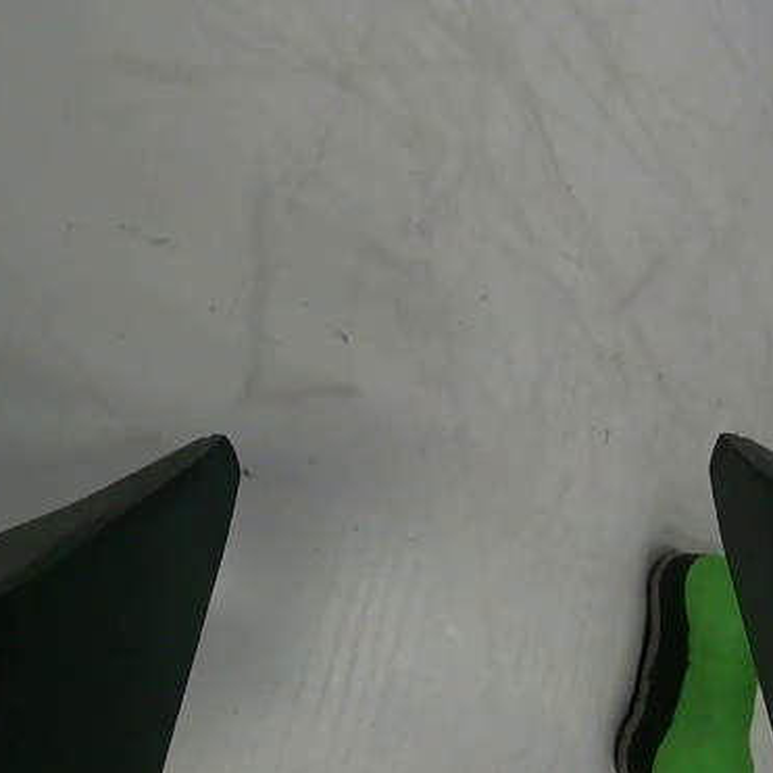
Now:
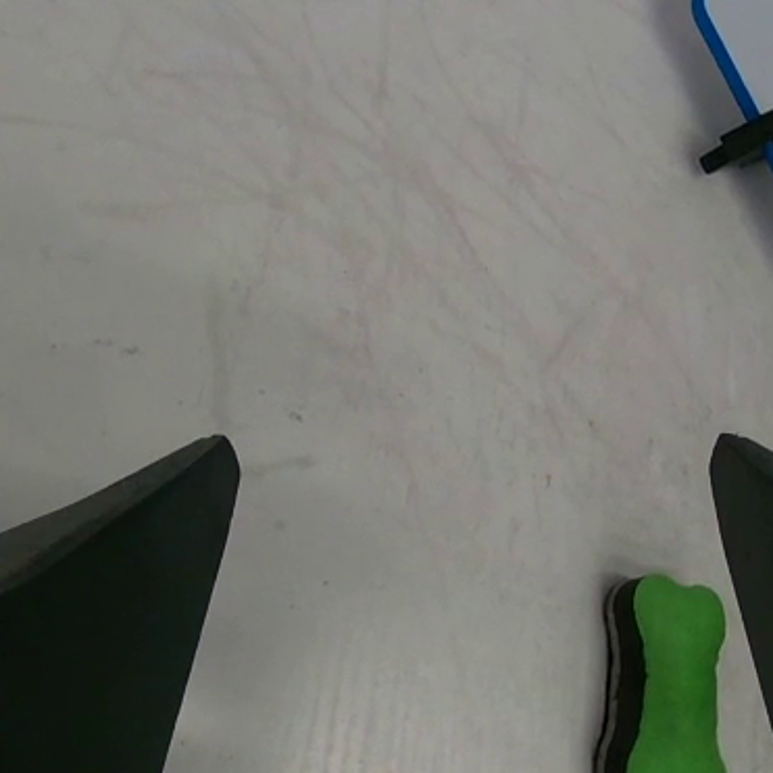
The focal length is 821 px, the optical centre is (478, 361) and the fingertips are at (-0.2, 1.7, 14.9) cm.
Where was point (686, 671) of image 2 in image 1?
[729, 661]
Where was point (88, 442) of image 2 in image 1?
[104, 345]
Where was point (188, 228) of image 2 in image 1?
[238, 99]
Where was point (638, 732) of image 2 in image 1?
[671, 721]
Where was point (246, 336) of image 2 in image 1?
[294, 237]
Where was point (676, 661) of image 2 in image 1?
[720, 649]
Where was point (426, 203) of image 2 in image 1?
[511, 101]
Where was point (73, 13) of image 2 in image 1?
out of view
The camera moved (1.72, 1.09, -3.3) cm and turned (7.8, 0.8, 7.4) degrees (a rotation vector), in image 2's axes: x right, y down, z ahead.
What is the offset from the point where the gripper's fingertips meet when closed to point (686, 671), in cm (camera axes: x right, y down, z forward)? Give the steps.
Match in image 1: (729, 661)
Lens distortion: small
Without the rotation = (729, 661) rotated by (-7.8, -0.8, -7.4) degrees = (777, 756)
Shift in x = 777 - 686 = 91 px
Pixels from centre = 777 - 478 = 299 px
Depth = (focal length × move right - pixels from centre × move ahead) / shift = (821 × 1.72 - 299 × (-3.3)) / 91 = (1412.12 - (-986.7)) / 91 = 2398.82 / 91 = 26.4 cm
Right of the camera ≈ 6.8 cm
Down from the camera ≈ 10.1 cm
From the fingertips = (right, down, depth) - fingertips = (6.8, 10.1, 26.4) - (-0.2, 1.7, 14.9) = (7.0, 8.4, 11.5) cm
Would closing now pinch that exact spot? no
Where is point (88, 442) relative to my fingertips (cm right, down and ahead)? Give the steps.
Match in image 1: (104, 345)
Lens distortion: small
Without the rotation = (104, 345) rotated by (-7.8, -0.8, -7.4) degrees = (94, 507)
Shift in y = 507 - 442 = 65 px
Pixels from centre = 507 - 361 = 146 px
Depth = (focal length × move down - pixels from centre × move ahead) / shift = (821 × 1.09 - 146 × (-3.3)) / 65 = (894.89 - (-481.8)) / 65 = 1376.69 / 65 = 21.2 cm
Right of the camera = (x - centre x) × depth / focal length = (88 - 478) × 21.2 / 821 = -10.1 cm
Down from the camera = (y - centre y) × depth / focal length = (442 - 361) × 21.2 / 821 = 2.1 cm
From the fingertips = (right, down, depth) - fingertips = (-10.1, 2.1, 21.2) - (-0.2, 1.7, 14.9) = (-9.9, 0.4, 6.3) cm
Would closing now pinch that exact spot? no
